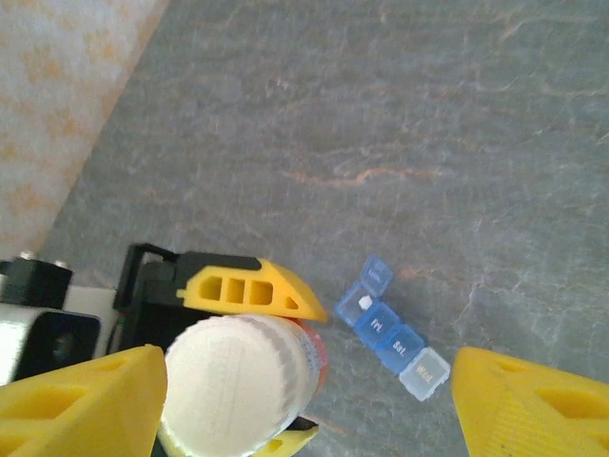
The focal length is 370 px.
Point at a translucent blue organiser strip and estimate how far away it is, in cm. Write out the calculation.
Pixel: (401, 347)
Edges: (355, 282), (444, 380)
Size in pixels = √((444 − 355)² + (380 − 282)²) = 132 px
Real size ≈ 11.4 cm
Depth = focal length × real size / size in pixels = 370 × 11.4 / 132 = 32.0 cm
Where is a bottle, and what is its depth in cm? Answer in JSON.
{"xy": [245, 371], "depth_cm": 10.8}
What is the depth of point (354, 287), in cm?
36.6
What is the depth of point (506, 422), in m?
0.07
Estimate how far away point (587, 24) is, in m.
0.34
